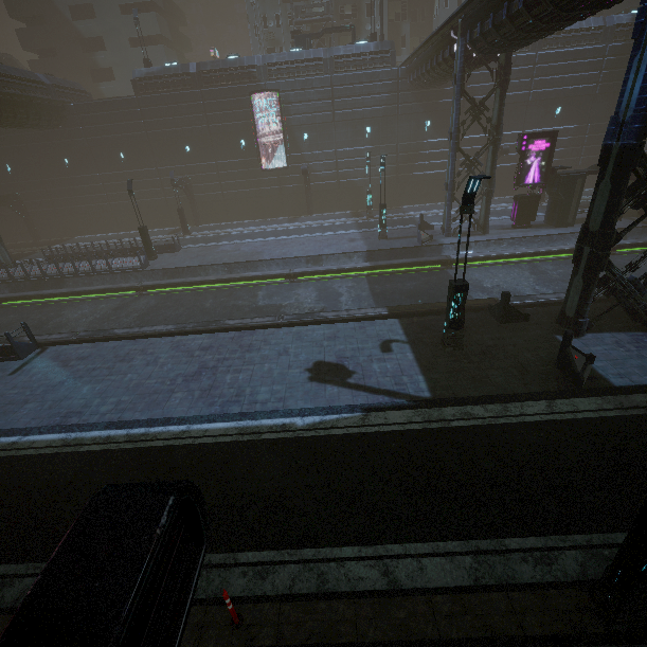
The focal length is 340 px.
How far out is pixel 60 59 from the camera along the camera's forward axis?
133 ft

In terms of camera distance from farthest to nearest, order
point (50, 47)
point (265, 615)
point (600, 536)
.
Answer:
point (50, 47)
point (600, 536)
point (265, 615)

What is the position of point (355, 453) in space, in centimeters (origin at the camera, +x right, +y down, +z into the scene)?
(77, 318, 833)

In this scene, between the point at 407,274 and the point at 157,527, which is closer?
the point at 157,527

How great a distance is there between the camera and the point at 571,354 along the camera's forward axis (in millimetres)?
9928

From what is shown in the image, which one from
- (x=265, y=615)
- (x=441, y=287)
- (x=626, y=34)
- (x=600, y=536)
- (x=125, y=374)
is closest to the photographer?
(x=265, y=615)

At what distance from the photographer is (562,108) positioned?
31759 mm

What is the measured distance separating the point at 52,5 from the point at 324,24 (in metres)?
31.4

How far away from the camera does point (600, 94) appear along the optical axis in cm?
3128

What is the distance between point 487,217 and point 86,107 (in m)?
36.5

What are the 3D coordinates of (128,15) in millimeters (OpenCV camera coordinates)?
(-22622, -35791, 38808)

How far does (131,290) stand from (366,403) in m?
19.2

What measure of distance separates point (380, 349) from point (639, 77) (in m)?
10.0

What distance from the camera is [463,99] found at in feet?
103

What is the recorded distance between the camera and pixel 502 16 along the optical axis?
47.8 ft

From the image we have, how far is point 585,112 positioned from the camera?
3194cm

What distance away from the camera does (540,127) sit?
32.7 m

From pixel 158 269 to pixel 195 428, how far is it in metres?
17.4

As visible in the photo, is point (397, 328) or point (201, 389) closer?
point (201, 389)

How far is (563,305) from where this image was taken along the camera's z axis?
1225cm

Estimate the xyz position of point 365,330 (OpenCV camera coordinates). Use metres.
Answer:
(1.68, 0.28, 13.51)

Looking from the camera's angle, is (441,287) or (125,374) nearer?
(125,374)

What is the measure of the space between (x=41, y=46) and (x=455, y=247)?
53909mm
